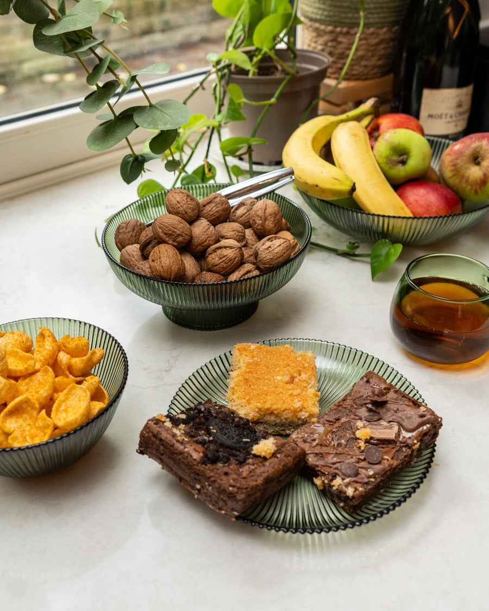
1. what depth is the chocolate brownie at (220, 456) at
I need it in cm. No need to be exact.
Approximately 63 cm
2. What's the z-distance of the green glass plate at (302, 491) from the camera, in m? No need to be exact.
Approximately 0.64 m
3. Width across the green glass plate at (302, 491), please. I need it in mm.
Approximately 170 mm
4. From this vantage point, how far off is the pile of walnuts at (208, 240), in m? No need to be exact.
Approximately 0.78 m
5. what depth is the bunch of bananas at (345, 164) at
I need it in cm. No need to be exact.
Approximately 92 cm
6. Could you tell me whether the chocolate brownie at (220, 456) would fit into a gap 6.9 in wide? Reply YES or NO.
YES
